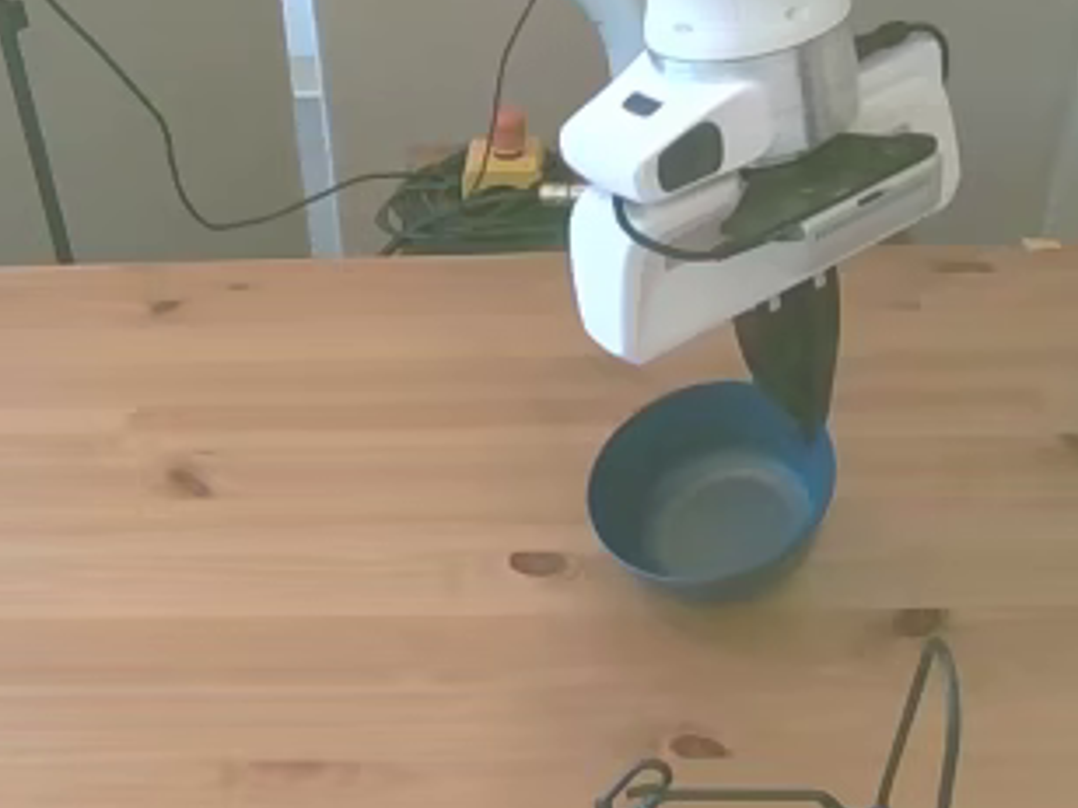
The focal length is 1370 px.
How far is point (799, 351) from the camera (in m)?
0.66
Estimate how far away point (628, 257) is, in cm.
57.2
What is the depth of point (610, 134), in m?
0.57
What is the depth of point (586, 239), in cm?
58.9
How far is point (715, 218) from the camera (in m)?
0.60
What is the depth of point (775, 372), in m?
0.66
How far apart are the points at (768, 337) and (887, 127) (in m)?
0.11
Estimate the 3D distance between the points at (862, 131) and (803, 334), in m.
0.10
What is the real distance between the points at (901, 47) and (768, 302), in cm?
13.0
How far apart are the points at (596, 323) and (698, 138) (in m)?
0.10
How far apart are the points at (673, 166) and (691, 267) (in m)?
0.06
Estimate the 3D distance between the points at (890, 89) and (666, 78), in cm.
11.3
